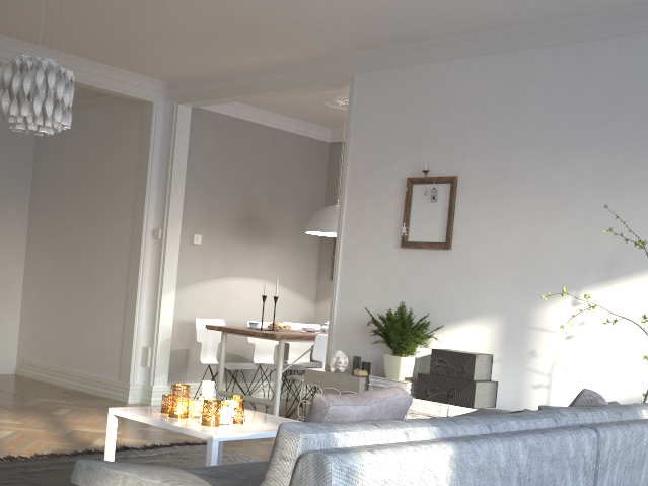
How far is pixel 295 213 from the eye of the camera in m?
9.15

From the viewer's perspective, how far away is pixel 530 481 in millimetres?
2915

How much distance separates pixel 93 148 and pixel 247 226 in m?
1.61

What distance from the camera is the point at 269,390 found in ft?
29.1

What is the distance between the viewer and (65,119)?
421 centimetres

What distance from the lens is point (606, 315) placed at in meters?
5.02

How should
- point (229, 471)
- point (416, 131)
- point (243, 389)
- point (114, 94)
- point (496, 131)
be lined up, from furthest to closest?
point (243, 389) > point (114, 94) > point (416, 131) > point (496, 131) > point (229, 471)

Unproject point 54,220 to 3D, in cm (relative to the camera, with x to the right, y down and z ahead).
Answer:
(-264, -22, 876)

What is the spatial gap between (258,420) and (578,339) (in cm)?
210

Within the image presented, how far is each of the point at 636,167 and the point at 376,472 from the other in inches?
129

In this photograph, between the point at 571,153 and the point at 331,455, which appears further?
the point at 571,153

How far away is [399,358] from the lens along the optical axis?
5633 millimetres

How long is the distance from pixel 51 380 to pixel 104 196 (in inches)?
73.5

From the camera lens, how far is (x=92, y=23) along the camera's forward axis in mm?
6197

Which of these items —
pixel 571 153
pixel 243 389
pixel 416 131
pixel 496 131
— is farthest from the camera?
pixel 243 389

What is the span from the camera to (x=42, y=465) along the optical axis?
487cm

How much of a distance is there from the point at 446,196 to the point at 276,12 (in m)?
1.56

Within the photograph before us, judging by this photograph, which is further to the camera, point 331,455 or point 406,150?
point 406,150

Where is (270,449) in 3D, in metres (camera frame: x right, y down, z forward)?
(-0.37, 1.41, 6.04)

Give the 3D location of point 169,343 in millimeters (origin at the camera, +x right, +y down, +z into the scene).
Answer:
(-1352, 879, 7800)

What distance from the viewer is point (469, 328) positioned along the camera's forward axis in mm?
5610

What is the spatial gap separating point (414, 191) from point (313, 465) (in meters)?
3.94
